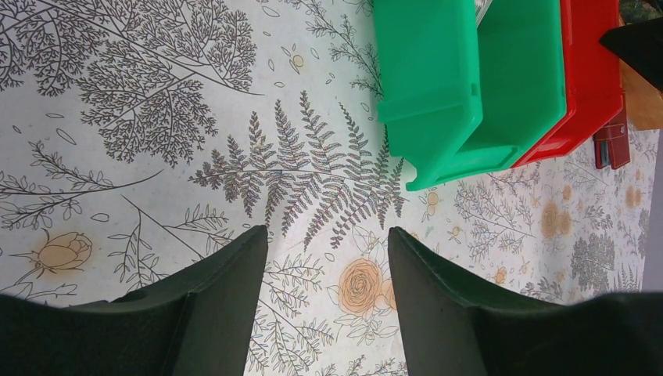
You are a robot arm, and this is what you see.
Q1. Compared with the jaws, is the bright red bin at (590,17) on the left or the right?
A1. right

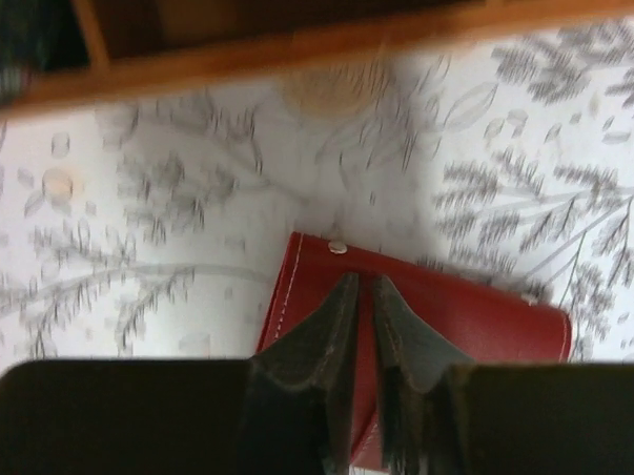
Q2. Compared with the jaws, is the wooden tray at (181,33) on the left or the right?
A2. left

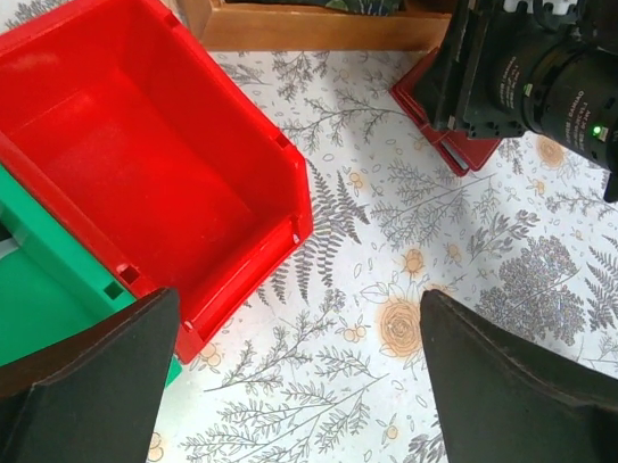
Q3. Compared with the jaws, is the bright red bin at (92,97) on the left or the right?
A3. left

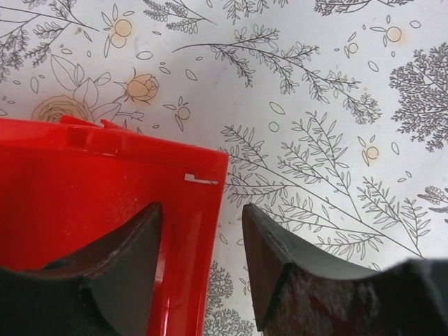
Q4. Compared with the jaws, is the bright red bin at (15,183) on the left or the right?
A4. left

